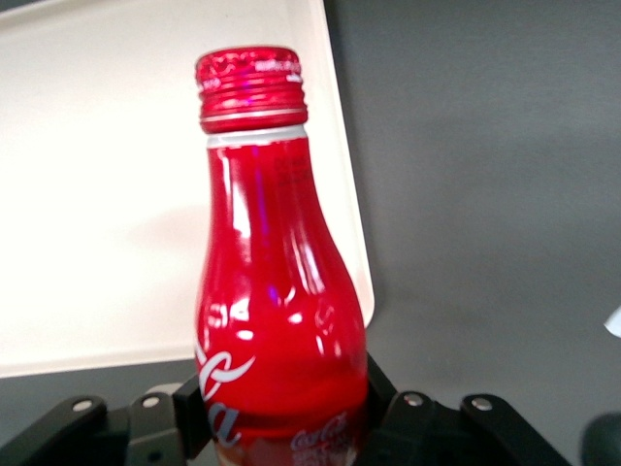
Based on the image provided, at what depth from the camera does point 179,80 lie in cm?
25.9

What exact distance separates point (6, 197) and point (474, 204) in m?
0.36

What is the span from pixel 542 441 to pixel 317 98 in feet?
0.73

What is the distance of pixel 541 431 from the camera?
0.29 m

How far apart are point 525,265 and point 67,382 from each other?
0.40 meters

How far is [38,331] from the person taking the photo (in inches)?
12.81

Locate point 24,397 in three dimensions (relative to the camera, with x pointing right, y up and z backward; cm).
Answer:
(-27.2, -15.4, -34.7)

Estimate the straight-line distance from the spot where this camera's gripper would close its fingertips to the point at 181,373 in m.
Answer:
0.21

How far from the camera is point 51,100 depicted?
10.71 inches

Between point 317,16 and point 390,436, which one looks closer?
point 390,436

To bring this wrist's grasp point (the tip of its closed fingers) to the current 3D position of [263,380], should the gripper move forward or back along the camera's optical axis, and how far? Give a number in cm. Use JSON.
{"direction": "back", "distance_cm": 5.8}

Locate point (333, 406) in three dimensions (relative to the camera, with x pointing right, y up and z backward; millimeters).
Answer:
(5, -47, -102)

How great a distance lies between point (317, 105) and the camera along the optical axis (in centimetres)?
25.2

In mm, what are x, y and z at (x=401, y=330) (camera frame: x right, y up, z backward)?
(66, -75, -287)

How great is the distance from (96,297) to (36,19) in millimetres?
208

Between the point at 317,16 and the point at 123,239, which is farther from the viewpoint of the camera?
the point at 123,239

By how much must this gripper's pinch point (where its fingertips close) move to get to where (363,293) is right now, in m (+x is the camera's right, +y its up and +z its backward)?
(0.046, 0.008, -0.126)

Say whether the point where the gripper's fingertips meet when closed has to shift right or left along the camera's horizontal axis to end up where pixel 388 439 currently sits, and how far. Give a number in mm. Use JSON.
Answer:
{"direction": "right", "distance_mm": 26}

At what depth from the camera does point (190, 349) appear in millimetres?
309

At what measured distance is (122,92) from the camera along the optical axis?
26.5 centimetres

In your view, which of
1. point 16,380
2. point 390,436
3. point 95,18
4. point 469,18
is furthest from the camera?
point 16,380

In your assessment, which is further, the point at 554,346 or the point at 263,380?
the point at 554,346

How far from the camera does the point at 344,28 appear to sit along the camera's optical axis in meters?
0.24

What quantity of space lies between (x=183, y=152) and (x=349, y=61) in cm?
13.3

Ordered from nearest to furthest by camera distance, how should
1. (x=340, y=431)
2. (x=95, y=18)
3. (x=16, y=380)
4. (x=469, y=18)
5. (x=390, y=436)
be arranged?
(x=390, y=436), (x=340, y=431), (x=469, y=18), (x=95, y=18), (x=16, y=380)

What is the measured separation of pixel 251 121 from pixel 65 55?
0.26 meters

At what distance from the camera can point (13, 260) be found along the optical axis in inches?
12.22
